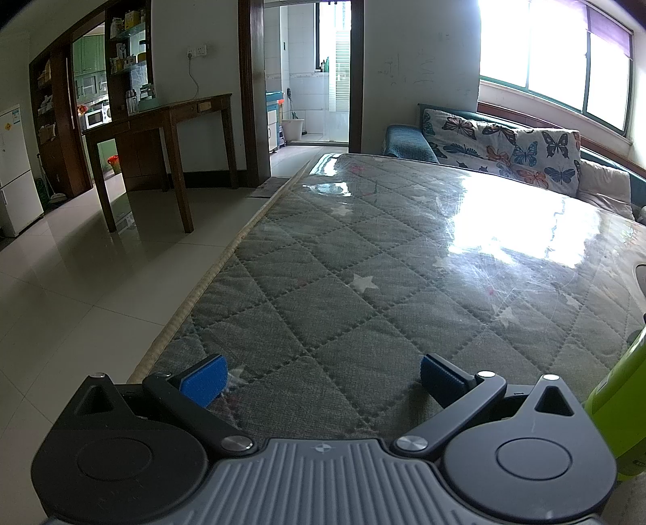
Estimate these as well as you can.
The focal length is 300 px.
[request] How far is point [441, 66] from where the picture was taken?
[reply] ~137cm.
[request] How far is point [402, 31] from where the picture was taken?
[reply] ~128cm.
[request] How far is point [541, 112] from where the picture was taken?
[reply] ~175cm.
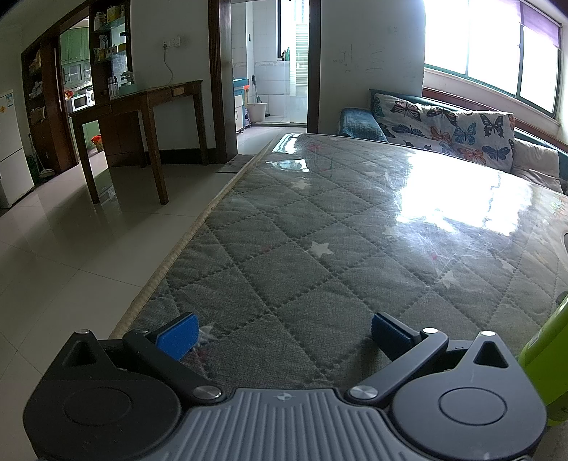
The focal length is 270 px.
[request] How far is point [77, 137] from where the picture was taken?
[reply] ~146cm.
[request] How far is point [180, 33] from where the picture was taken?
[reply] ~159cm.
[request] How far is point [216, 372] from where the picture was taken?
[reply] ~11cm.
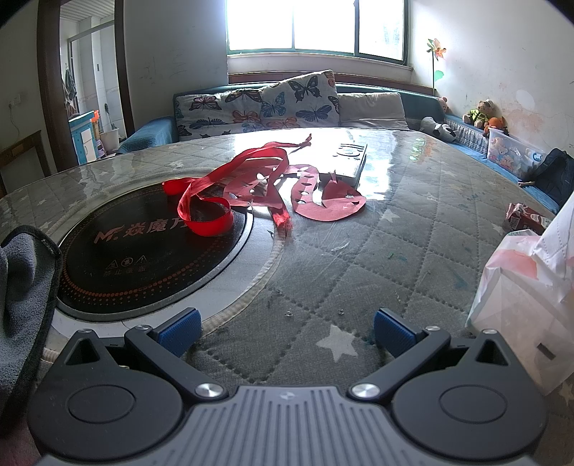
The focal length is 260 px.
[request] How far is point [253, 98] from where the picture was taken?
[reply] ~151cm.
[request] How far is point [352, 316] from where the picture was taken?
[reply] ~15cm.
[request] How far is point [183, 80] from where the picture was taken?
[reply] ~149cm.
